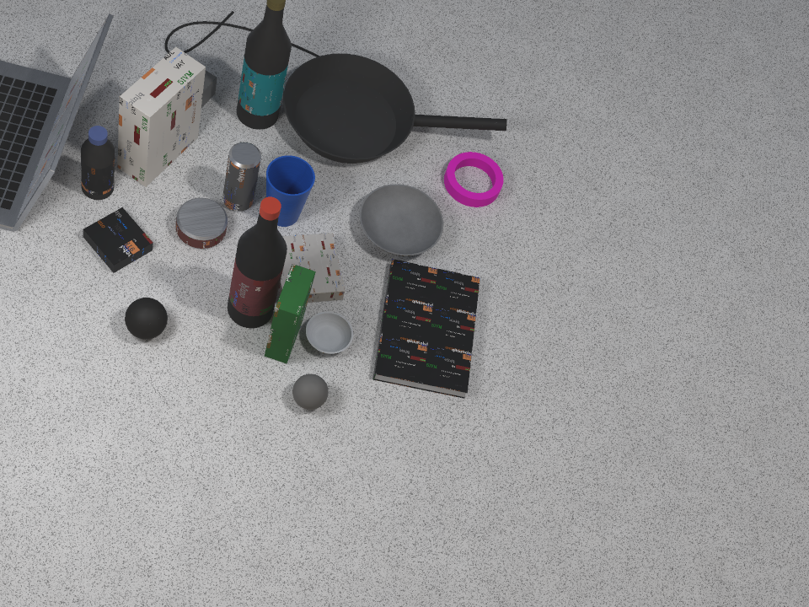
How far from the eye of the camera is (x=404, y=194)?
93.08 inches

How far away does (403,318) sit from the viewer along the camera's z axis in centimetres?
223.7

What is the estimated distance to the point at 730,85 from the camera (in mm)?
2686

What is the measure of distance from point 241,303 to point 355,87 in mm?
559

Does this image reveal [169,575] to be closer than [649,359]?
Yes

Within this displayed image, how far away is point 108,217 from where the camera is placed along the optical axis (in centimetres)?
221.7

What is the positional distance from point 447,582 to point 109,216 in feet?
2.663

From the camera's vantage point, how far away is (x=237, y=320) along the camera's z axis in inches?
86.03

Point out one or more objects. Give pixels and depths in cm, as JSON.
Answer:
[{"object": "box", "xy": [289, 313], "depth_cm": 204.2}, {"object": "bottle", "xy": [98, 164], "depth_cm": 217.5}]

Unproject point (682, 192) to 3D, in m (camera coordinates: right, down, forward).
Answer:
(0.521, -0.208, 2.521)

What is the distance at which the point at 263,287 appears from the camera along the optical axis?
208.5 cm

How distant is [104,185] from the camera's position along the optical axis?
7.318 ft

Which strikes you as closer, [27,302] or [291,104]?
[27,302]

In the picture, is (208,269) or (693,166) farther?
(693,166)

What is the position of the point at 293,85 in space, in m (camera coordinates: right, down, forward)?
(-0.200, -0.393, 2.427)

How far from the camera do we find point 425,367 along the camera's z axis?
2197 mm

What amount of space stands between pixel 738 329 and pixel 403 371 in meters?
0.632

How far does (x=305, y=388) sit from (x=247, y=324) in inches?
6.48
